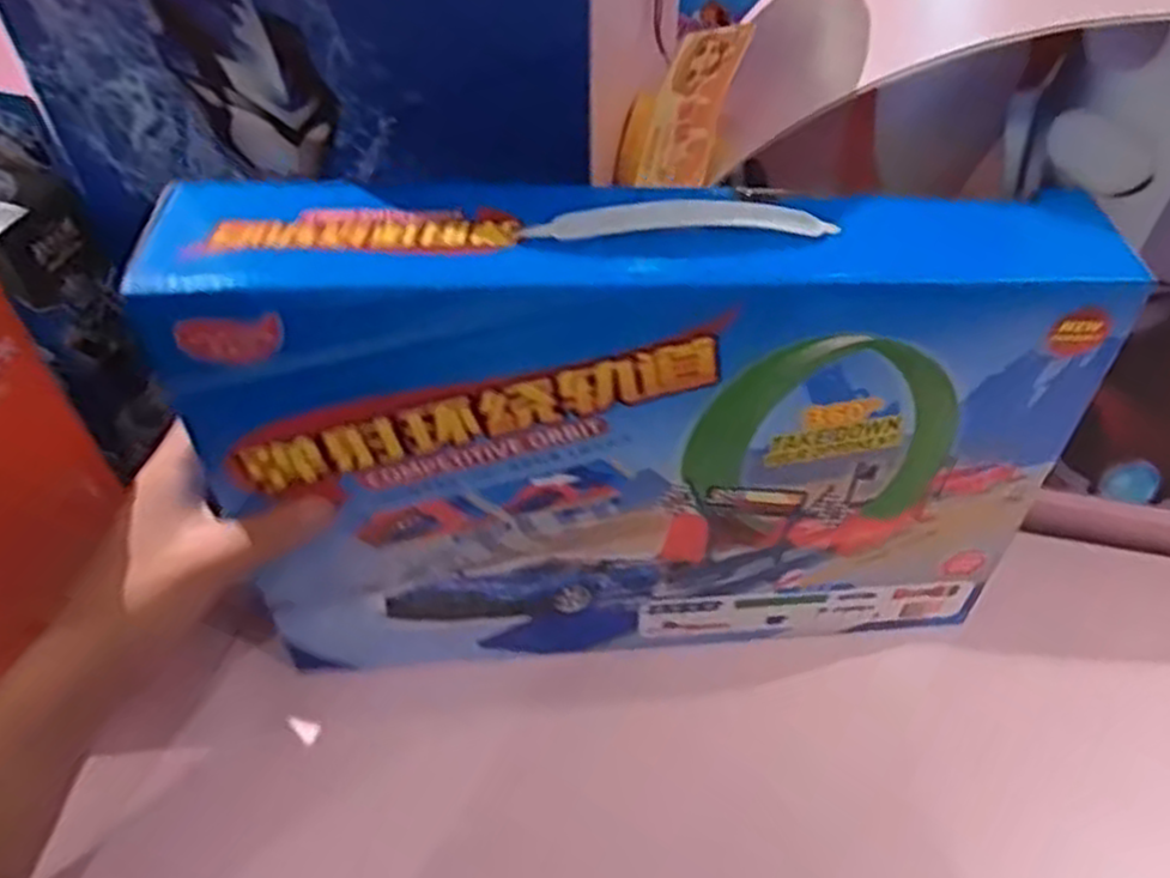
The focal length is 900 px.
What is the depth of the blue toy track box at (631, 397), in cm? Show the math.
Edges: (118, 291), (1151, 291)
Physical span ≈ 51.7 cm
Span in pixels = 1151 − 118 = 1033 px
Depth = focal length × physical span ÷ span in pixels = 900 × 51.7 ÷ 1033 = 45.0 cm
